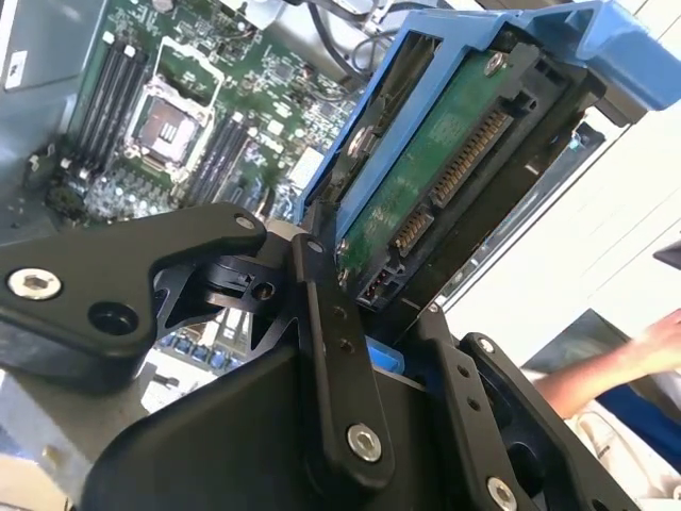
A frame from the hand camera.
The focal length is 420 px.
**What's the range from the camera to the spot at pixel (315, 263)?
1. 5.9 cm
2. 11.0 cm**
2.

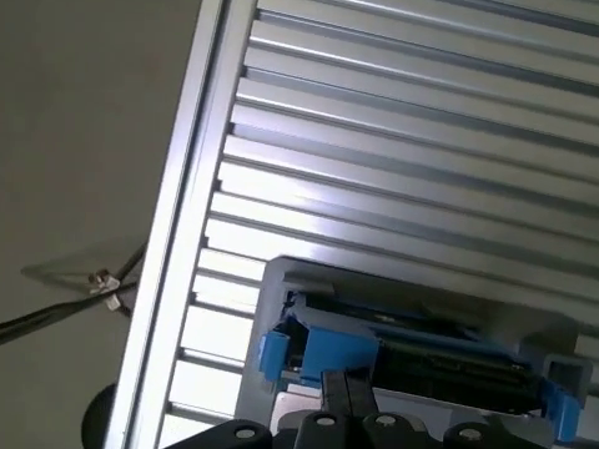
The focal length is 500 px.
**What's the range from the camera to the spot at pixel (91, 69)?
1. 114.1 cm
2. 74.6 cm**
1.

